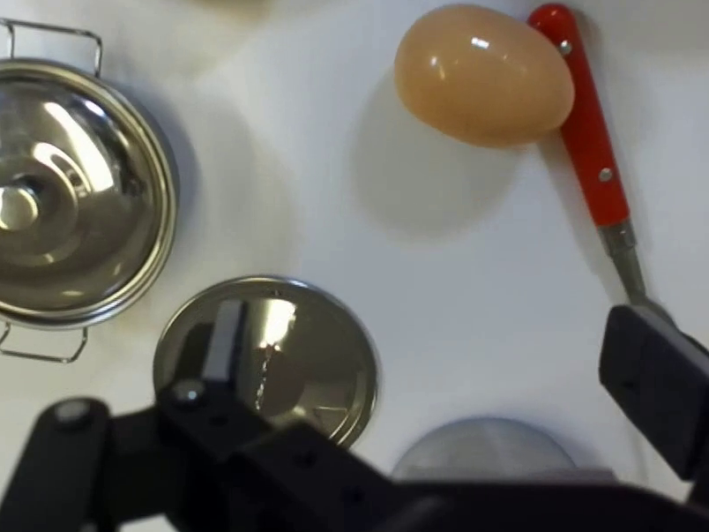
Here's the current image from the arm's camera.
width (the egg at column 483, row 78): 42 millimeters
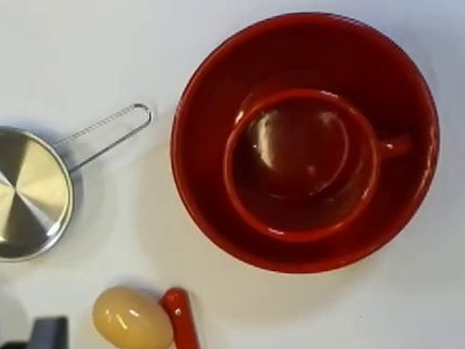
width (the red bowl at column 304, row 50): 161 millimeters
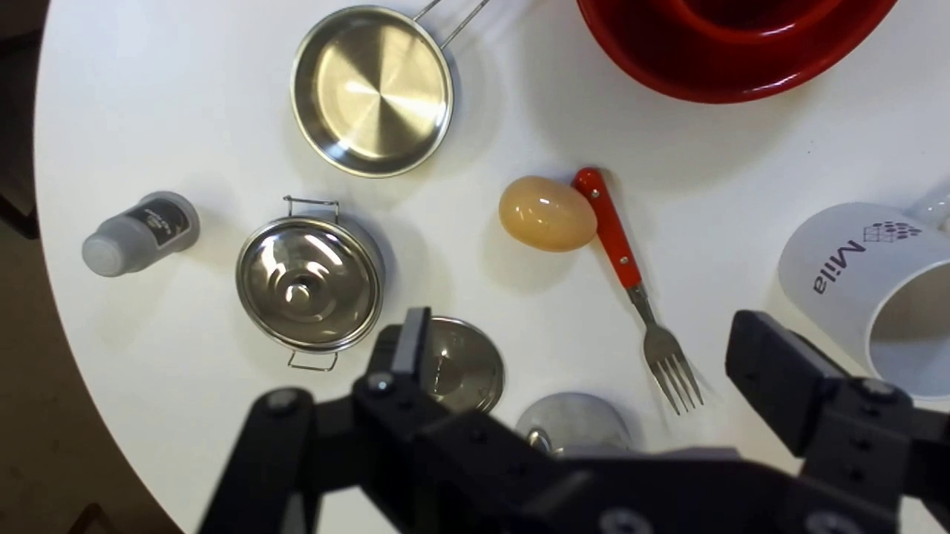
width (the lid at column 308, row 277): 94 millimeters
